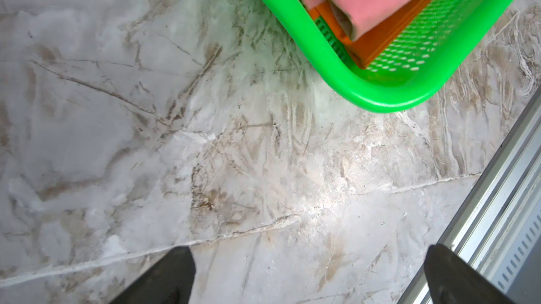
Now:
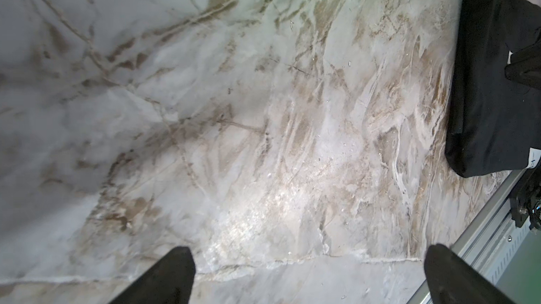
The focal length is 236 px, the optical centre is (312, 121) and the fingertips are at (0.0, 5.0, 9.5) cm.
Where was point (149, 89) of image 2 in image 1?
[193, 125]
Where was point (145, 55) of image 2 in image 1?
[184, 107]
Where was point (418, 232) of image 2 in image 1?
[444, 155]
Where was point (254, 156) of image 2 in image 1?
[272, 142]
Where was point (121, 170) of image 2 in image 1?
[197, 176]
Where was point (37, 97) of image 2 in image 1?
[145, 152]
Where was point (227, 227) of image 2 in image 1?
[271, 193]
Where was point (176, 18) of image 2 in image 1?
[191, 77]
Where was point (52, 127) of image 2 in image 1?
[157, 165]
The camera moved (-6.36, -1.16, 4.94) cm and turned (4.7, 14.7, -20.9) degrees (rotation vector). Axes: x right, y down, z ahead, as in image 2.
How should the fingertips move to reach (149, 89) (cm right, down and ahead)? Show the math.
Match in image 1: (193, 125)
Lens distortion: small
Corrected for the turn = (193, 125) rotated by (-4.7, -14.7, 20.9) degrees = (110, 84)
Shift in x = 110 - 149 = -39 px
Pixels from centre = 110 - 312 = -202 px
Depth = (focal length * move right - pixels from centre * move ahead) / shift = (236 * (-6.36) - (-202) * 4.94) / (-39) = (-1500.96 - (-997.88)) / (-39) = -503.08 / (-39) = 12.9 cm
Right of the camera = (x - centre x) * depth / focal length = (149 - 312) * 12.9 / 236 = -8.9 cm
Down from the camera = (y - centre y) * depth / focal length = (89 - 121) * 12.9 / 236 = -1.7 cm
From the fingertips = (right, down, depth) - fingertips = (-8.9, -1.7, 12.9) - (0.0, 5.0, 9.5) = (-8.9, -6.7, 3.4) cm
Is that point where the fingertips would close? no
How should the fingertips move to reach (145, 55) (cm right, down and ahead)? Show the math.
Match in image 1: (184, 107)
Lens distortion: small
Corrected for the turn = (184, 107) rotated by (-4.7, -14.7, 20.9) degrees = (108, 60)
Shift in x = 108 - 145 = -37 px
Pixels from centre = 108 - 312 = -204 px
Depth = (focal length * move right - pixels from centre * move ahead) / shift = (236 * (-6.36) - (-204) * 4.94) / (-37) = (-1500.96 - (-1007.76)) / (-37) = -493.2 / (-37) = 13.3 cm
Right of the camera ≈ -9.5 cm
Down from the camera ≈ -3.5 cm
From the fingertips = (right, down, depth) - fingertips = (-9.5, -3.5, 13.3) - (0.0, 5.0, 9.5) = (-9.5, -8.5, 3.8) cm
Is that point where the fingertips would close? no
